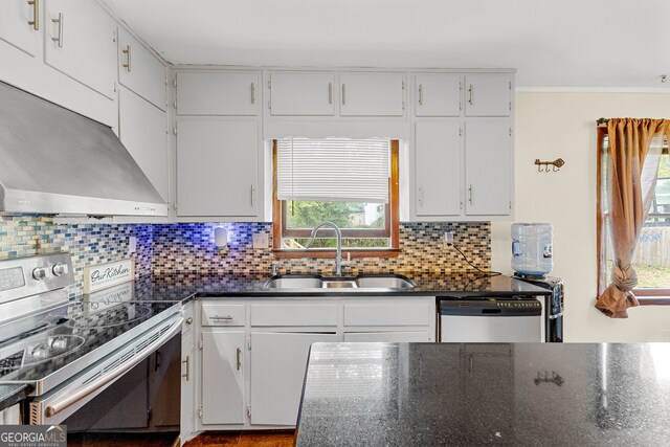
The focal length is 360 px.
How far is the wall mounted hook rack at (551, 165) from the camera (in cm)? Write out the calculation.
Opposite edges: (534, 164), (565, 163)
True size ≈ 24.7 cm
Apparent size = sqrt((565 - 534)^2 + (164 - 163)^2) = 31 px
Distance = focal length * true size / apparent size = 360 * 24.7 / 31 = 286.8 cm
